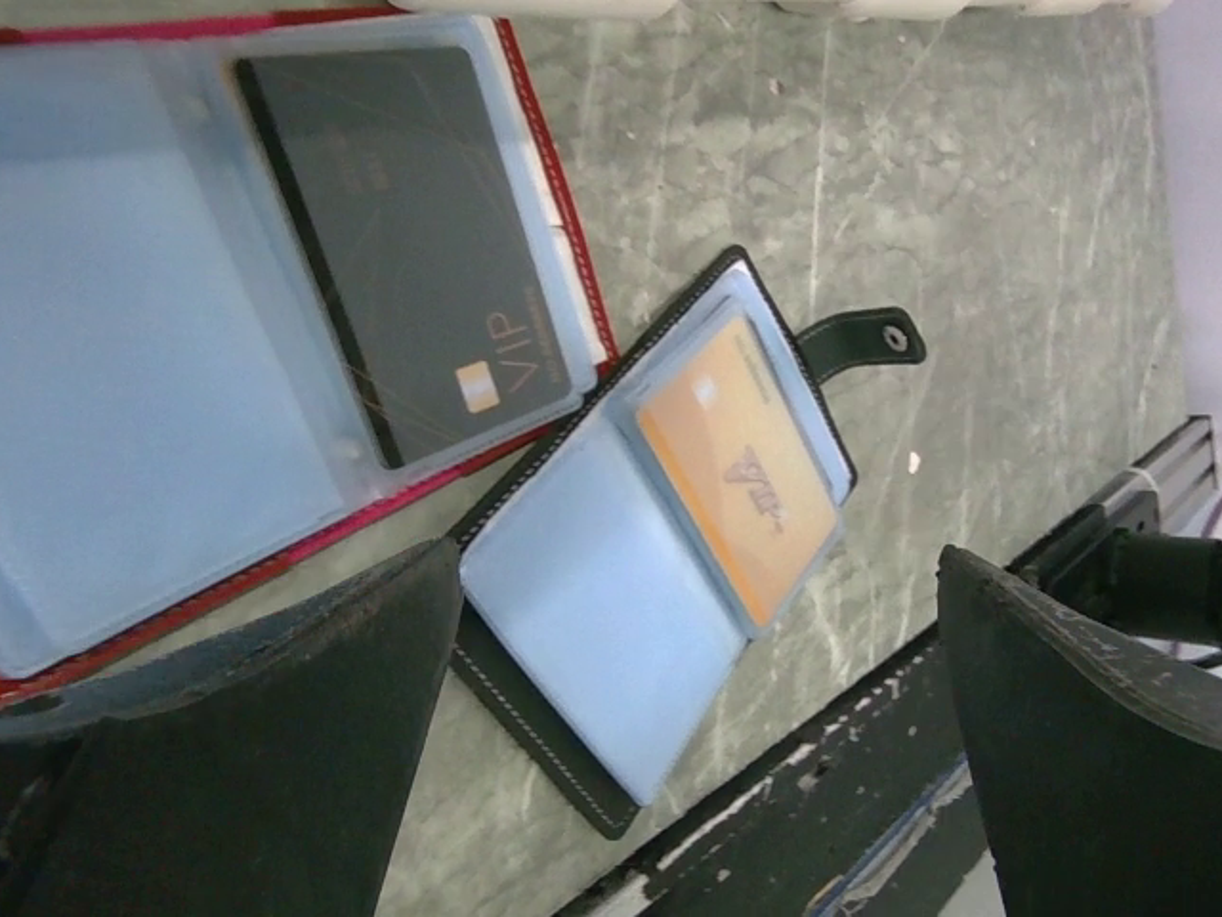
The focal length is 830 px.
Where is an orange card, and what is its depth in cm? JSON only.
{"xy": [722, 434], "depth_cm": 25.0}
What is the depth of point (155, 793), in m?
0.071
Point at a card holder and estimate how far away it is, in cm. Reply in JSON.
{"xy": [610, 619], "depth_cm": 22.4}
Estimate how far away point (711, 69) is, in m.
0.266
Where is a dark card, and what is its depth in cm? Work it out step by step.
Location: (375, 128)
Edge pixels: (347, 52), (490, 432)
Apparent size = √((490 − 347)² + (432 − 52)²) = 406 px
True size ≈ 8.6 cm
Distance = focal length × true size / apparent size = 830 × 8.6 / 406 = 17.6 cm
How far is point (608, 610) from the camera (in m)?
0.223
